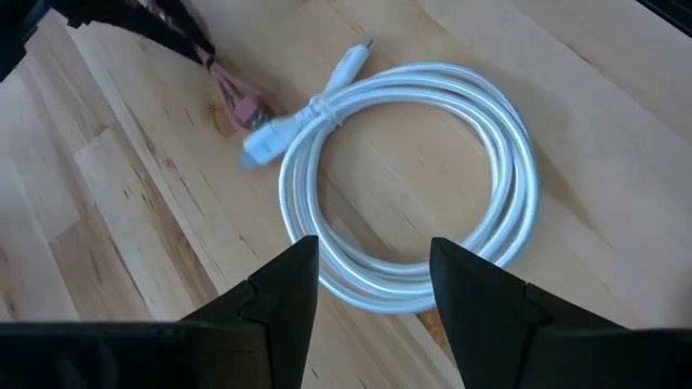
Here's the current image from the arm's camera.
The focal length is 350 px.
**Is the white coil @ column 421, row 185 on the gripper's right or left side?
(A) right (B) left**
A

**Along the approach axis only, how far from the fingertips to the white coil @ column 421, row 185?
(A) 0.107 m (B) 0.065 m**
A

